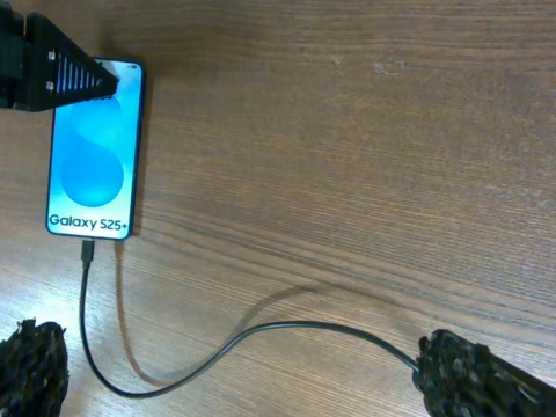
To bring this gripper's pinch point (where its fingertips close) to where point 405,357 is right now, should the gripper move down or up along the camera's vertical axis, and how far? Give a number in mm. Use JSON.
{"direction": "down", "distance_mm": 69}

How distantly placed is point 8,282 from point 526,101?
1.608 feet

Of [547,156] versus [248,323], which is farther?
[248,323]

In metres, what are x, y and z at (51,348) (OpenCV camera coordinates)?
(-0.053, 0.033, 0.084)

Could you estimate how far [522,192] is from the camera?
0.814ft

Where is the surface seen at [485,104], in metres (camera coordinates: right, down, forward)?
(0.135, -0.068, 0.254)

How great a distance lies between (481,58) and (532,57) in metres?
0.028

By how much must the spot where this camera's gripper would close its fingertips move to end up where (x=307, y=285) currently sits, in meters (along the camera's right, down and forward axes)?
(0.029, 0.024, 0.194)

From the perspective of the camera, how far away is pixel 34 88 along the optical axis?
0.249m

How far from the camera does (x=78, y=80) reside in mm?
278

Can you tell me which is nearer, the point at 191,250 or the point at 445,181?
the point at 445,181

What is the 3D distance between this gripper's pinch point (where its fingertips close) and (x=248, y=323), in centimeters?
21.6

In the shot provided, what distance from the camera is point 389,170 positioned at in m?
0.271

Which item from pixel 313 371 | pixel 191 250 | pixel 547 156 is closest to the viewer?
pixel 547 156

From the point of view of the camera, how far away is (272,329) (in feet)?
0.973

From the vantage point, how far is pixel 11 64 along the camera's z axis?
0.237m

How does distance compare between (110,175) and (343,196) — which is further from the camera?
(110,175)

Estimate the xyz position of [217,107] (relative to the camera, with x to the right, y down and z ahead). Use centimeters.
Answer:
(-5.1, -8.5, 31.0)

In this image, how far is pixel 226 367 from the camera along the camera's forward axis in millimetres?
308

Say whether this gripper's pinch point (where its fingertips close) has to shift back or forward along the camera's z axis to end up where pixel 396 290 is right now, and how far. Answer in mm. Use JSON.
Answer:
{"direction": "forward", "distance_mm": 175}

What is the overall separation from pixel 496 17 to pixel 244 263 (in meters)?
0.243

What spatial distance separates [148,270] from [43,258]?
0.429 ft

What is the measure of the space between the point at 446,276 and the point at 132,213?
258 millimetres

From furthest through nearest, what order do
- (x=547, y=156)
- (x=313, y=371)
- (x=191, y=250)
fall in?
1. (x=191, y=250)
2. (x=313, y=371)
3. (x=547, y=156)

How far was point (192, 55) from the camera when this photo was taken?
31.7cm

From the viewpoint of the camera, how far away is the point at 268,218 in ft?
0.975

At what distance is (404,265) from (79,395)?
0.329 m
